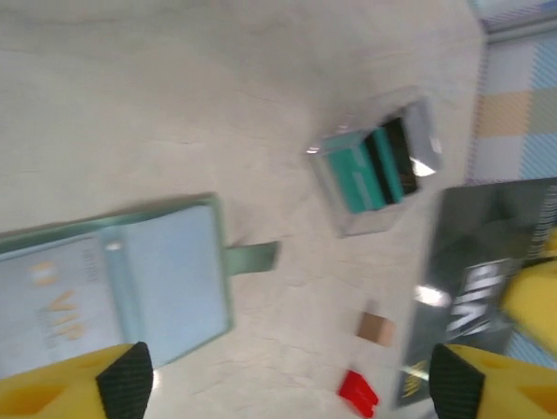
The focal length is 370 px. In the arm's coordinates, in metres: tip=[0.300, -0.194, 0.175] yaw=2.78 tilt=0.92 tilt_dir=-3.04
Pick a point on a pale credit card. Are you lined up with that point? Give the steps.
Pale credit card: pixel (64, 303)
Where the gripper would land, going straight down: (71, 278)
Error right in the image ≈ -0.005 m
Error up in the image ≈ -0.013 m
Image right, in the arm's axes = (cos(yaw), sin(yaw)) = (cos(2.78), sin(2.78)) = (-0.935, 0.354)
Image up, in the arm's axes = (-sin(yaw), cos(yaw)) = (-0.354, -0.935)
Move = error right × image right + error up × image up = -0.005 × (-0.935, 0.354) + (-0.013) × (-0.354, -0.935) = (0.009, 0.010) m
Goal = tip + move = (0.300, -0.194) + (0.009, 0.010) = (0.309, -0.184) m
Distance to move = √(0.009² + 0.010²) = 0.013 m
Lined up (within 0.02 m)? 0.013 < 0.02, so yes
